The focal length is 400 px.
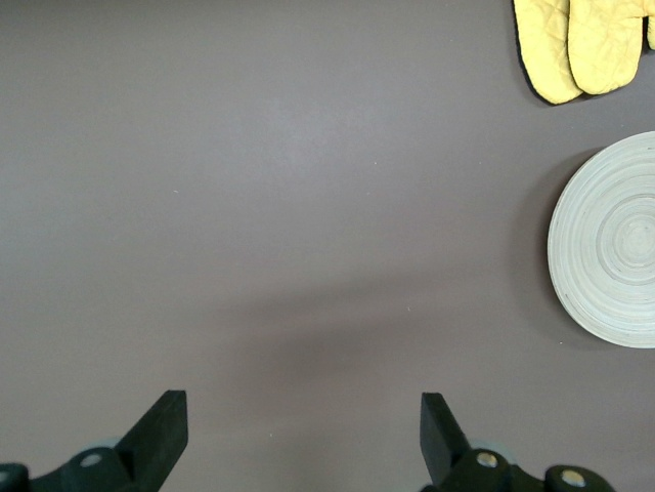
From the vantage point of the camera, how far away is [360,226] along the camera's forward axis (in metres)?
0.557

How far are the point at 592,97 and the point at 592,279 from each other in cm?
25.2

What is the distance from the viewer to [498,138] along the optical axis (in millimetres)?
546

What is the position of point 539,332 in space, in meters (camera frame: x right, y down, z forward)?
(0.309, 0.121, 0.583)

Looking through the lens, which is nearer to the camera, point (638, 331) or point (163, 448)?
point (163, 448)

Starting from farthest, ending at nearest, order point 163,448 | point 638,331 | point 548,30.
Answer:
point 638,331, point 548,30, point 163,448

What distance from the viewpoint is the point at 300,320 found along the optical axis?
573 millimetres

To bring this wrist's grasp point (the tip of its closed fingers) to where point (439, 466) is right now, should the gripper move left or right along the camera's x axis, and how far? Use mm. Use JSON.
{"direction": "right", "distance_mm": 44}

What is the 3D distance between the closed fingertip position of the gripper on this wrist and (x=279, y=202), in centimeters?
41.3

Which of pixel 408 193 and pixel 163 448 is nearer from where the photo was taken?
pixel 163 448

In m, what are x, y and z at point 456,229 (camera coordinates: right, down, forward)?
(0.179, -0.030, 0.561)

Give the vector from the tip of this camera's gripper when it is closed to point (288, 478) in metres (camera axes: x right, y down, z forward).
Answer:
(-0.055, 0.288, 0.442)

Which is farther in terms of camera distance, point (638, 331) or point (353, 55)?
point (638, 331)

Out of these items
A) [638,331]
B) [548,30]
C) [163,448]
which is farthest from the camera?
[638,331]

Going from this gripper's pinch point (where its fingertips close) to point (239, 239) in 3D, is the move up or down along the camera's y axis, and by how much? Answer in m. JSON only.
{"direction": "up", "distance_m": 0.078}

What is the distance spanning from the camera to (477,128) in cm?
54.4

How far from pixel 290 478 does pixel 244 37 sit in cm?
64.1

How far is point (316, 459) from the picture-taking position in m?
0.603

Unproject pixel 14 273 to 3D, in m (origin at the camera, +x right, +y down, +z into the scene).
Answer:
(-0.450, 0.032, 0.560)

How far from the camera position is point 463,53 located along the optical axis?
1.740ft

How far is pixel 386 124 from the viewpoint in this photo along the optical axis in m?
0.541

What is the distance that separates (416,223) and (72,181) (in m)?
0.482

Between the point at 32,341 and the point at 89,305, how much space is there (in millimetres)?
103

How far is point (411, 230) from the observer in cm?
55.9

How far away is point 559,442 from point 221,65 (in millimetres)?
742

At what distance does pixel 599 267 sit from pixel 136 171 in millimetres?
662

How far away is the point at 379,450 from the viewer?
60.3 cm
